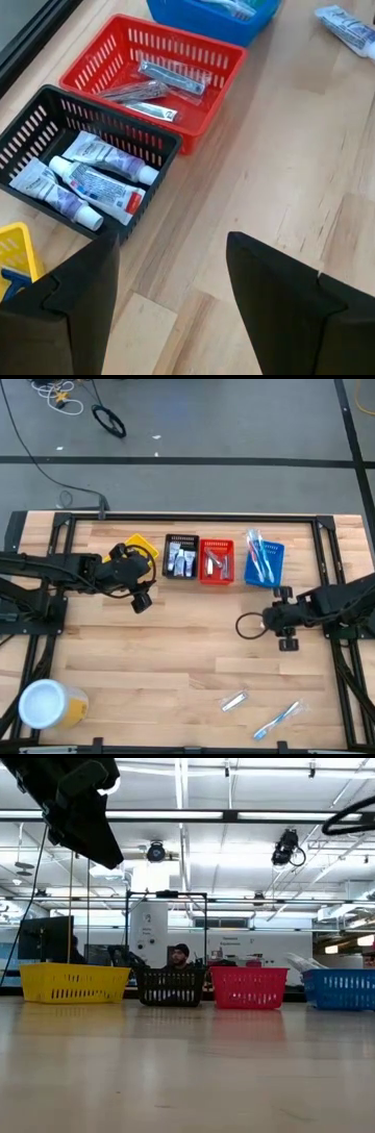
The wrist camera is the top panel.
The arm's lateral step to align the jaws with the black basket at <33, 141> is 123 mm left.
